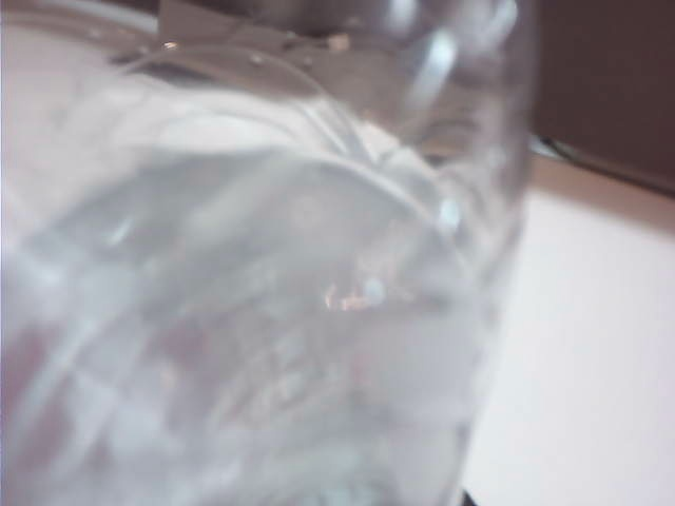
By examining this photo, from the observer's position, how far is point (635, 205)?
0.48m

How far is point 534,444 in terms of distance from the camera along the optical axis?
8.40 inches

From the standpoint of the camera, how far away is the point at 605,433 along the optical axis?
0.750ft

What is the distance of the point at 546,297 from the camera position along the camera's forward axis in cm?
31.1

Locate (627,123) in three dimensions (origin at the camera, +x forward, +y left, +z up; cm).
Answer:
(49.5, -29.1, 13.1)

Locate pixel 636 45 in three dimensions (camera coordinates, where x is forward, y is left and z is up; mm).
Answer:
(457, -279, 196)

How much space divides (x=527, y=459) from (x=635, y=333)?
0.15 m

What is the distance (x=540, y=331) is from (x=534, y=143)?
0.34 metres

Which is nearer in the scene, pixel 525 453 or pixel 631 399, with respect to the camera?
pixel 525 453

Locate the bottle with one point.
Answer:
(264, 295)

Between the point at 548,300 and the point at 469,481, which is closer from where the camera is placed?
the point at 469,481

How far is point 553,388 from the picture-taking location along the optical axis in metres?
0.24

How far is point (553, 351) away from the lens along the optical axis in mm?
269

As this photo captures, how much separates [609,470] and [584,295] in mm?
138

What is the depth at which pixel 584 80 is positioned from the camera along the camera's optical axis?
1.589 ft

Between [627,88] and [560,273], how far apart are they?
0.26m

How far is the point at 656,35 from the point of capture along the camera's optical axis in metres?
0.45

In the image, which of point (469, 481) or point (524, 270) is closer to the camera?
point (469, 481)
